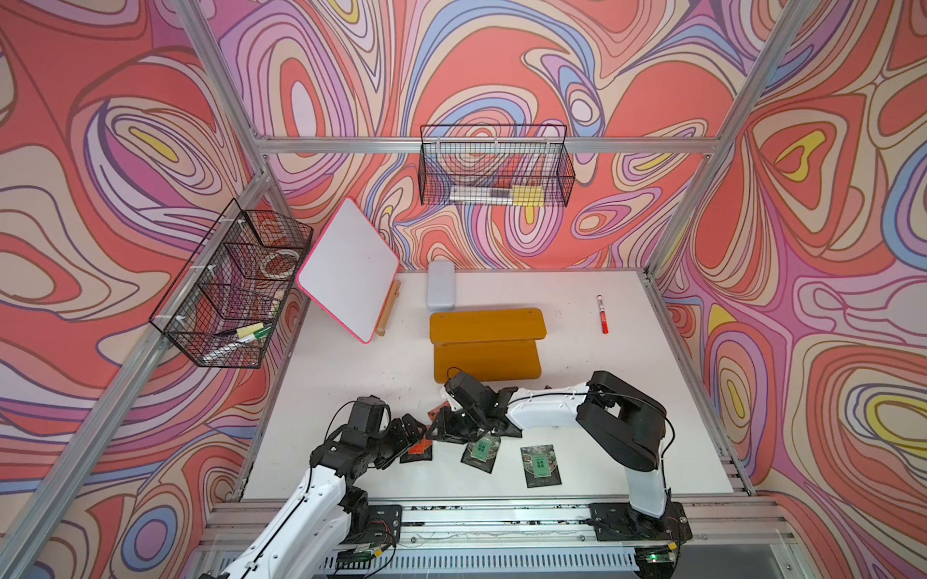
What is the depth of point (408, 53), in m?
0.784
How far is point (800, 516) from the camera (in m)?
0.717
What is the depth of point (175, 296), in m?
0.668
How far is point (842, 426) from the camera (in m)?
0.631
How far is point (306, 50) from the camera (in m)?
0.772
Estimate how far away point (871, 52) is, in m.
0.580
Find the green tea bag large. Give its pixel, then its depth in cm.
(540, 467), 82.1 cm
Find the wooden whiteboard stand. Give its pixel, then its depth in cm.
(394, 293), 109.3 cm
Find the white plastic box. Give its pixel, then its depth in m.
(441, 273), 1.195 m
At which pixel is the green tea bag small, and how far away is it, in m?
(481, 454), 0.836 m
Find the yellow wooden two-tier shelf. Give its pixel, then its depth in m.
(492, 345), 1.027 m
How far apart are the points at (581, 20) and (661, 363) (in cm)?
86.9
